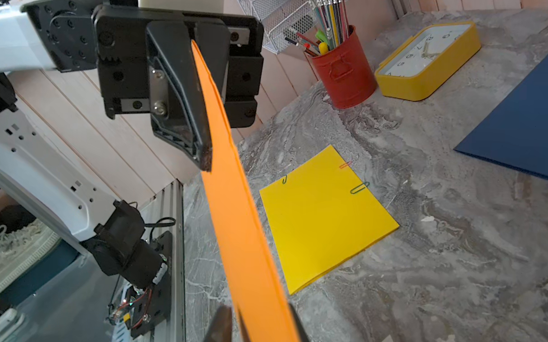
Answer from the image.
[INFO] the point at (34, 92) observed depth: 25.6 inches
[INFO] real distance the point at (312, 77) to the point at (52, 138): 25.9 inches
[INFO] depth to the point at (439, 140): 16.4 inches
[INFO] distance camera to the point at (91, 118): 27.8 inches
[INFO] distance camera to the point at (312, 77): 30.4 inches
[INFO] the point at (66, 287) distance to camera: 28.3 inches
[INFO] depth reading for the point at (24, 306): 30.8 inches
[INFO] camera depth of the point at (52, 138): 27.5 inches
